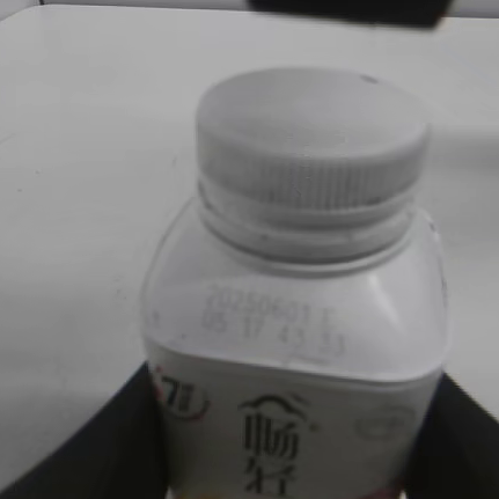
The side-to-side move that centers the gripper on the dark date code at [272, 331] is 3 millimetres left.
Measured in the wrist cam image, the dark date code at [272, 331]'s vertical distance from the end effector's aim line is 30 millimetres up.
